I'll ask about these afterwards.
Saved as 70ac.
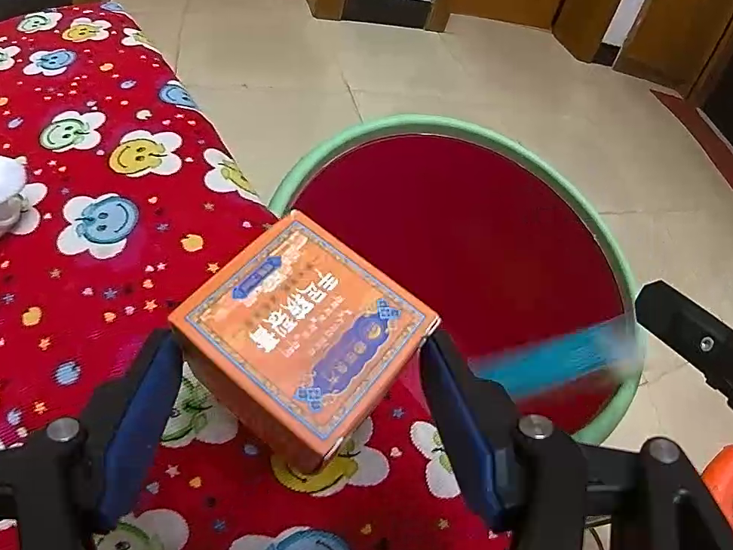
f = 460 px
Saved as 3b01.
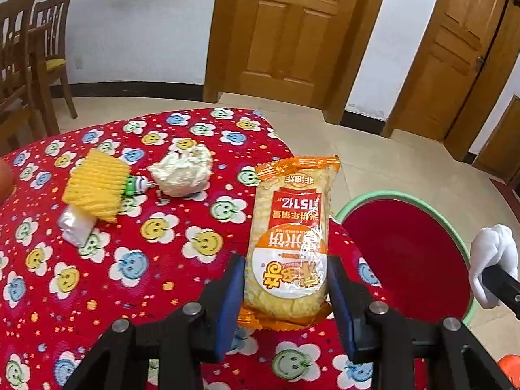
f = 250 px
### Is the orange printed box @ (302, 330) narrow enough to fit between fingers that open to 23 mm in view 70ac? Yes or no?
no

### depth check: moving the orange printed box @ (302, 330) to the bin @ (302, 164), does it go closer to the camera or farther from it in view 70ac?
farther

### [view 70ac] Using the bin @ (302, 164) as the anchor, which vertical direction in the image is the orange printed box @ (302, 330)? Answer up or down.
down

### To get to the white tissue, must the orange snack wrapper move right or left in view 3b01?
left

